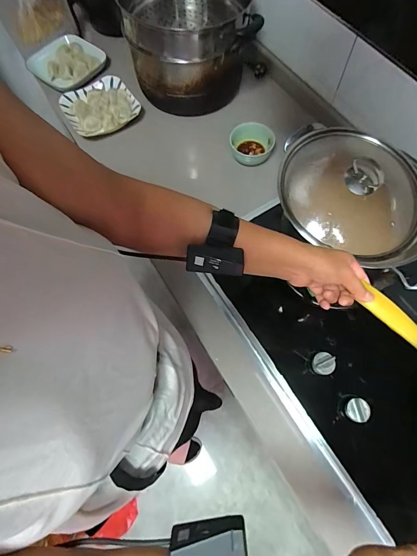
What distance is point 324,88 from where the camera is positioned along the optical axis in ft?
2.679

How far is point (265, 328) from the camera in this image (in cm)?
88.6

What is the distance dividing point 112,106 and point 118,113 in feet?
0.101

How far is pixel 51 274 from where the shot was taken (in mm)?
267

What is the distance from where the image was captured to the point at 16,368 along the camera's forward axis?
234 millimetres

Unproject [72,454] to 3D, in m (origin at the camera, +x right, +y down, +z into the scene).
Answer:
(-0.105, 0.137, 0.251)

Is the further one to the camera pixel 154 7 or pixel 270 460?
pixel 270 460

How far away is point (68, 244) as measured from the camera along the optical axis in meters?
0.280

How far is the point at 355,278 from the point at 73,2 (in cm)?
113.1

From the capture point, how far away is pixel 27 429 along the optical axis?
22.7cm

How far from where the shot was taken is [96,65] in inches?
36.25

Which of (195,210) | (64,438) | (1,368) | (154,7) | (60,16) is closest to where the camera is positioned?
(1,368)

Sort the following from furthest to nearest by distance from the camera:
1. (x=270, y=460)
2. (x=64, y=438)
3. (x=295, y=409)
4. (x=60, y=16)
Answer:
(x=270, y=460)
(x=60, y=16)
(x=295, y=409)
(x=64, y=438)

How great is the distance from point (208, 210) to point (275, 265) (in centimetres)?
11.6

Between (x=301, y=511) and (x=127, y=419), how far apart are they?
4.001 ft

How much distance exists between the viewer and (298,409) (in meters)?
0.590

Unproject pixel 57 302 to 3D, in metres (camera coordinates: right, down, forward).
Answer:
(-0.127, 0.020, 0.272)

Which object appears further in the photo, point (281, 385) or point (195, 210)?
point (281, 385)

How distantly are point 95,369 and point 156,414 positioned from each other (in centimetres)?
15.0

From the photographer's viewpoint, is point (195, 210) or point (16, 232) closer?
point (16, 232)

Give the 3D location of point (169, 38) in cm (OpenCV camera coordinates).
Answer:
(-8.5, -52.2, 70.5)

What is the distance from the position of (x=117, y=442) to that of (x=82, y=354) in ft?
0.294

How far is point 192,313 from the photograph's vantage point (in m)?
0.793
